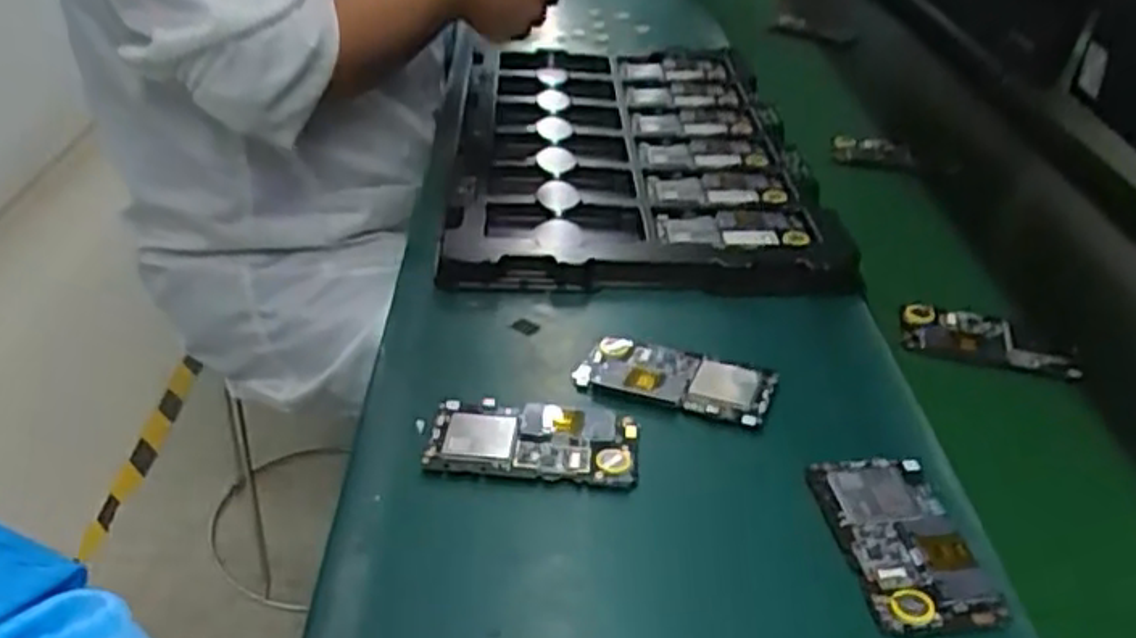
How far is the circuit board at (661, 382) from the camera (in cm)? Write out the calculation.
Edges: (584, 359), (771, 402)
True size ≈ 12.8 cm
Size in pixels = √((771 - 584)² + (402 - 359)²) = 192 px
Focal length ≈ 920 px
Distance = focal length × true size / size in pixels = 920 × 12.8 / 192 = 61.3 cm
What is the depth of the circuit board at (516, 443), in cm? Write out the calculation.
Edges: (421, 426), (636, 446)
True size ≈ 13.3 cm
Size in pixels = √((636 - 421)² + (446 - 426)²) = 216 px
Distance = focal length × true size / size in pixels = 920 × 13.3 / 216 = 56.6 cm
